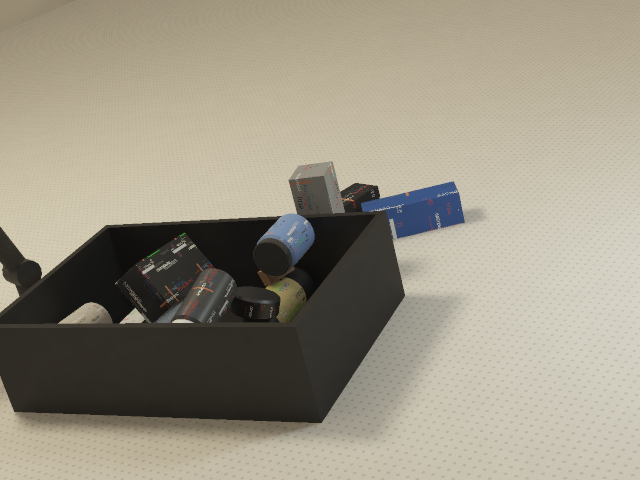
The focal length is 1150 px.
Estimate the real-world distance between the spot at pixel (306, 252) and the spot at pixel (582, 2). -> 1.93 m
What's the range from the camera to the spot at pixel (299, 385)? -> 1.74 m
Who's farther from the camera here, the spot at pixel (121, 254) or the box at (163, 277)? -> The spot at pixel (121, 254)
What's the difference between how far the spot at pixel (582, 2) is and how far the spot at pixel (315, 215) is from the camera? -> 1.58 m
